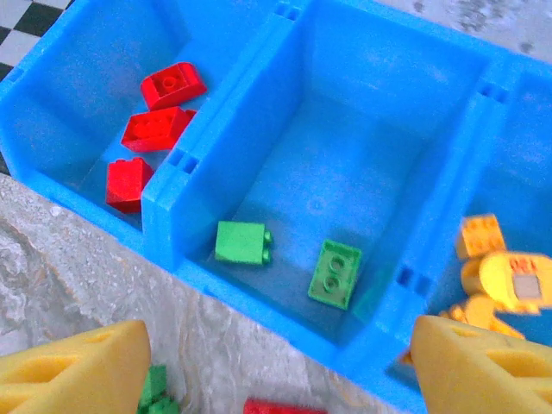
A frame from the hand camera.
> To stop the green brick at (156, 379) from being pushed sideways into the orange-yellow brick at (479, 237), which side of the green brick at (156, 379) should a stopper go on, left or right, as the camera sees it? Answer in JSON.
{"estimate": "right"}
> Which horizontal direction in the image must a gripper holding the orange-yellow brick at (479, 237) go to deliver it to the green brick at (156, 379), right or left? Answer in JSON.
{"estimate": "left"}
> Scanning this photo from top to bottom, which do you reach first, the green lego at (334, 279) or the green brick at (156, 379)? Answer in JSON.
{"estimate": "the green lego"}
